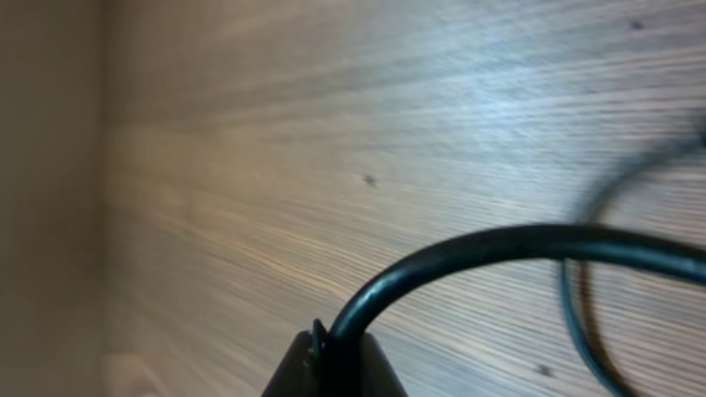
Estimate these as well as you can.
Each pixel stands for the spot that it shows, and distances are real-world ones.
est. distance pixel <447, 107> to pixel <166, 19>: 35.1 centimetres
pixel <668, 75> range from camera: 17.3 centimetres
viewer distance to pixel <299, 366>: 7.6 centimetres
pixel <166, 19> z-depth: 46.3 centimetres
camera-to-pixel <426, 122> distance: 24.9 centimetres
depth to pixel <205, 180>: 42.1 centimetres
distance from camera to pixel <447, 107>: 23.9 centimetres
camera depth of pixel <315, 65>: 30.8 centimetres
